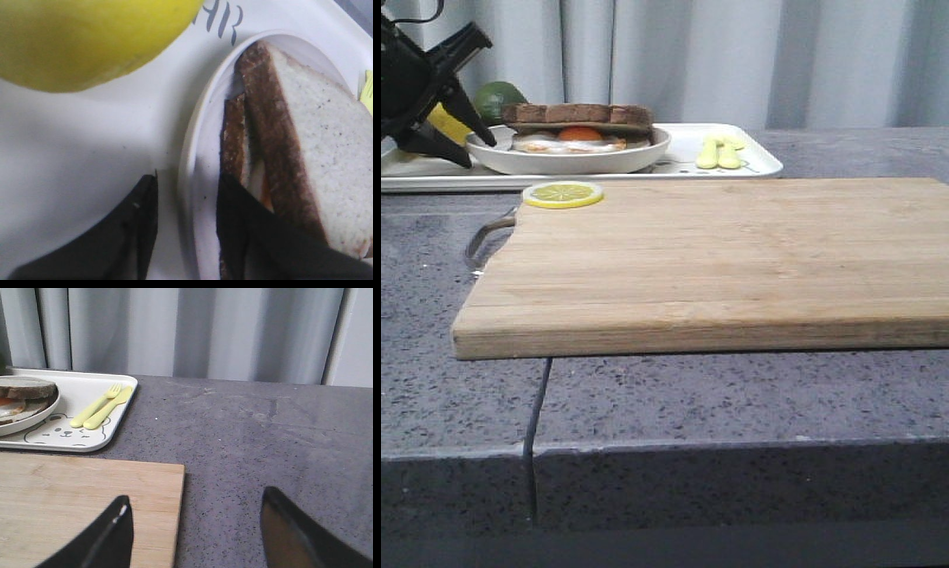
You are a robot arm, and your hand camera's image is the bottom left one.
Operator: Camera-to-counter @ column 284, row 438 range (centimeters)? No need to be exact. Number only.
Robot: 52
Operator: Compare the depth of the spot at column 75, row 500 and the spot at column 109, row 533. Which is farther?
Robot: spot at column 75, row 500
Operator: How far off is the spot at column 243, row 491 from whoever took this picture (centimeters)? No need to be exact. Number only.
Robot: 41
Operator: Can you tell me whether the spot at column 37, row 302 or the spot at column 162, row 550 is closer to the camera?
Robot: spot at column 162, row 550
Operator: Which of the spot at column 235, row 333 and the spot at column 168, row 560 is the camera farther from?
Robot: spot at column 235, row 333
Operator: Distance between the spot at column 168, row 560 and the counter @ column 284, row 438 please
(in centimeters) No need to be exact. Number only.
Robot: 29
